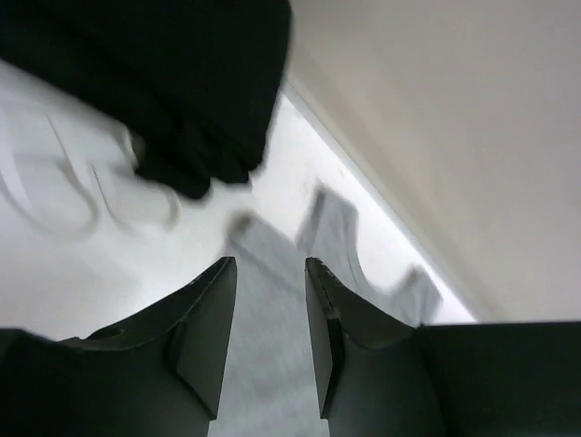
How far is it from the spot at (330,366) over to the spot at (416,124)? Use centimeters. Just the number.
33.0
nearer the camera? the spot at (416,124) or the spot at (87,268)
spot at (87,268)
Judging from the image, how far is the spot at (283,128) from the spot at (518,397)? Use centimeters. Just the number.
33.0
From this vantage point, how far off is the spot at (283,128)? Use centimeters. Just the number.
34.4
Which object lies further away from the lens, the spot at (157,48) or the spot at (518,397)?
spot at (157,48)
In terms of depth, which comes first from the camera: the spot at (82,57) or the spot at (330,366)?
spot at (330,366)
